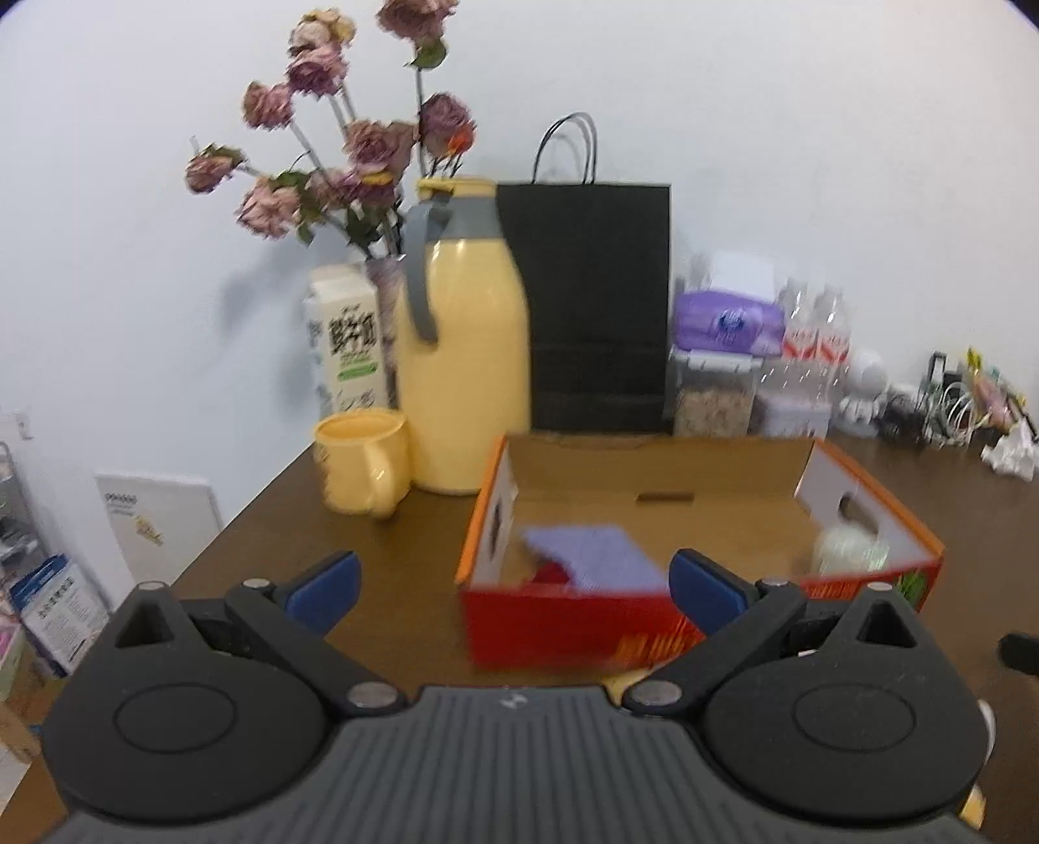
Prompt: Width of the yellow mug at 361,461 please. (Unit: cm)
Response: Looks like 9.3 centimeters.

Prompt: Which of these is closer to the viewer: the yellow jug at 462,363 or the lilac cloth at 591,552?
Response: Looks like the lilac cloth.

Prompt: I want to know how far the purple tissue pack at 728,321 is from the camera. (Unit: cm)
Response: That's 52.6 centimeters.

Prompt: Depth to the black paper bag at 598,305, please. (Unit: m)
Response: It's roughly 0.565 meters from the lens.

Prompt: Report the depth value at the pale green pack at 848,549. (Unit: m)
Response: Its depth is about 0.284 meters.

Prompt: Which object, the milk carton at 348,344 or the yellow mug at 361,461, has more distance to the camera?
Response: The farther one is the milk carton.

